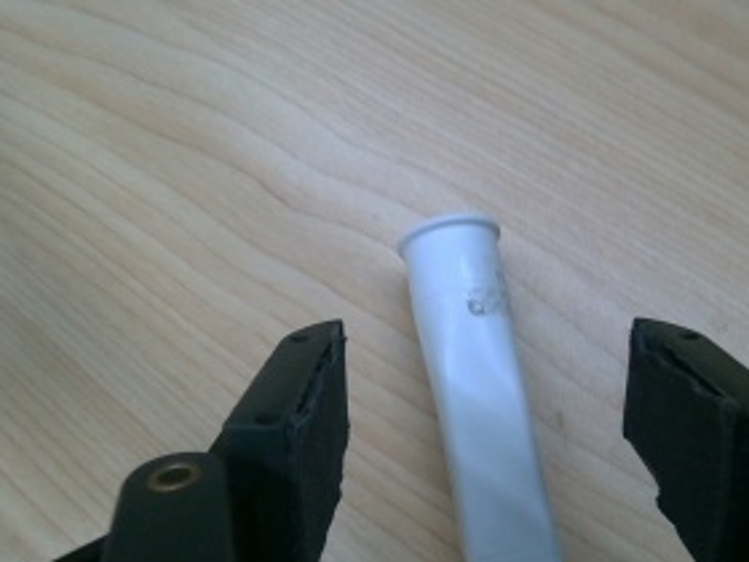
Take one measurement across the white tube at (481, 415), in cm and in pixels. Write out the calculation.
Real span ≈ 2.0 cm
Edges: (442, 423), (528, 406)
Span in pixels = sqrt((528 - 442)^2 + (423 - 406)^2) = 88 px
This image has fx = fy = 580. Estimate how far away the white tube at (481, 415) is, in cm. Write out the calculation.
Depth = focal length * real span / span in pixels = 580 * 2.0 / 88 = 13.2 cm
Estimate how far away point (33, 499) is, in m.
0.141
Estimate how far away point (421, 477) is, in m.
0.145
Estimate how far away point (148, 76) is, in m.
0.182
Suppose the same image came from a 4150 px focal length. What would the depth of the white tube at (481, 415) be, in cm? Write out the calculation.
Depth = focal length * real span / span in pixels = 4150 * 2.0 / 88 = 94.3 cm
